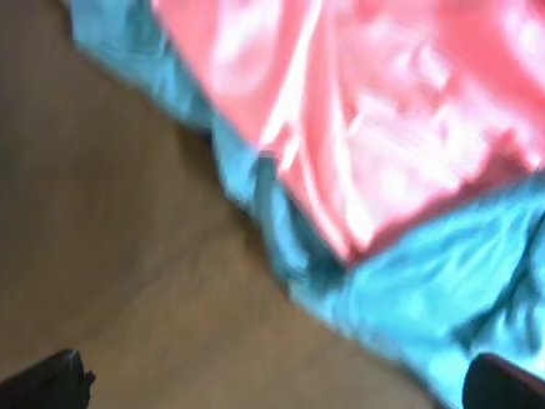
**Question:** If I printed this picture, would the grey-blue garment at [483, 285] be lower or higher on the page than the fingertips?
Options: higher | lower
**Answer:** higher

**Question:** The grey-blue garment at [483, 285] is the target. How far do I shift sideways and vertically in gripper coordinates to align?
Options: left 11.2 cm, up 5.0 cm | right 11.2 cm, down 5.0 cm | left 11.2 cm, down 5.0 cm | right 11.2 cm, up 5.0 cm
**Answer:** right 11.2 cm, down 5.0 cm

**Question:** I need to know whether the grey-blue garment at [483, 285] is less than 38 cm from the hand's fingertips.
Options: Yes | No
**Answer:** Yes

